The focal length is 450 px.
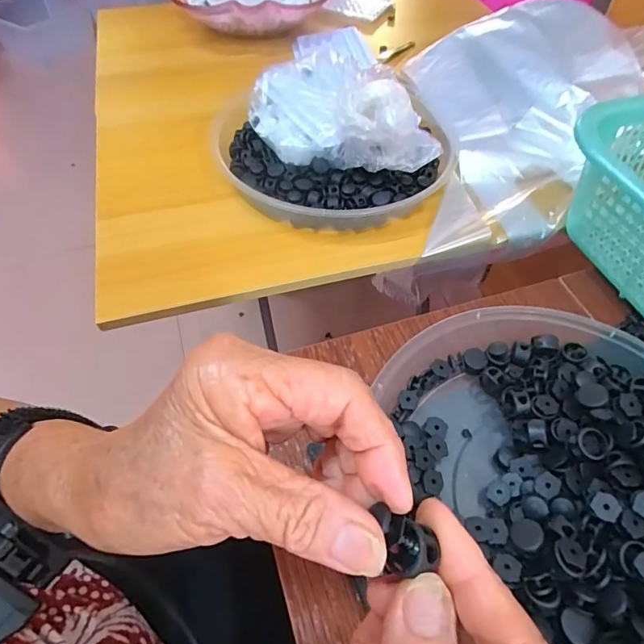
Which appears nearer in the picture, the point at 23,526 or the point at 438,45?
the point at 23,526

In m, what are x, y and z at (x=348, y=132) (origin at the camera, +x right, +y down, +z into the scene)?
(0.023, -0.163, 0.381)

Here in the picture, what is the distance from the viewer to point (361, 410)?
5.74 inches

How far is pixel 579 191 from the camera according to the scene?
37.7 centimetres

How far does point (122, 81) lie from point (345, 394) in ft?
1.914

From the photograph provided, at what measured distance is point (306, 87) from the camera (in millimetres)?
419

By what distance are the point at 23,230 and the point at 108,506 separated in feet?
4.851

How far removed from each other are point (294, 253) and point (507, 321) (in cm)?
18.5

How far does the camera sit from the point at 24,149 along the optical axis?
132.2cm

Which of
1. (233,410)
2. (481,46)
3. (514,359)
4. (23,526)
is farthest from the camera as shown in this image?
(481,46)

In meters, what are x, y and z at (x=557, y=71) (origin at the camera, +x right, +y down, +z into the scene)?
(0.256, -0.273, 0.479)

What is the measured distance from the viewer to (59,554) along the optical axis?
0.691 ft

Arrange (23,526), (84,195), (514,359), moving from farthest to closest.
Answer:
(84,195) → (514,359) → (23,526)

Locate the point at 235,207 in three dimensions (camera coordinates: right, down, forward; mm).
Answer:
(-82, -108, 420)

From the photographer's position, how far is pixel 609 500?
0.758 ft

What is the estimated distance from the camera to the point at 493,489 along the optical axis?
0.873 ft

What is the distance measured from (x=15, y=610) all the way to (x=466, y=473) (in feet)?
0.765

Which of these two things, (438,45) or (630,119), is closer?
(630,119)

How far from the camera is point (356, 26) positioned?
626 mm

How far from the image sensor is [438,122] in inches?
18.87

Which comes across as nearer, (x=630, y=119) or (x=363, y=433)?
(x=363, y=433)

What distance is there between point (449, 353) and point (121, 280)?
0.266m

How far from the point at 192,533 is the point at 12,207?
5.033ft
